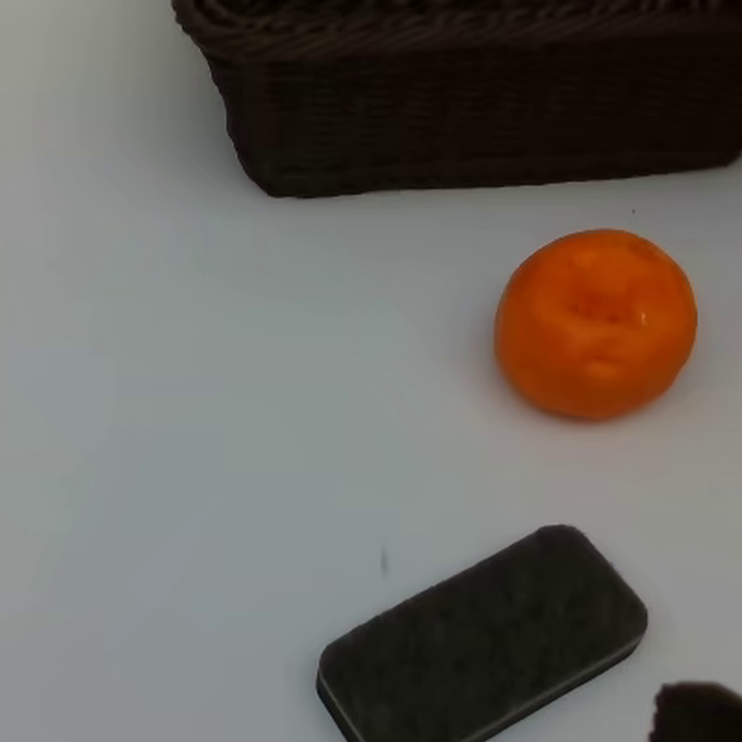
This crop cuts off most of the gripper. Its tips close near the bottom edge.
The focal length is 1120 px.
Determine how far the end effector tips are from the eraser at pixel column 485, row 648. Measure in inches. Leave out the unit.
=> 10.6
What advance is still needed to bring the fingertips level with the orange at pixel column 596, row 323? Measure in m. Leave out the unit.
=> 0.302
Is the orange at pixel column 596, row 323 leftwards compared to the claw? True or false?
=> false
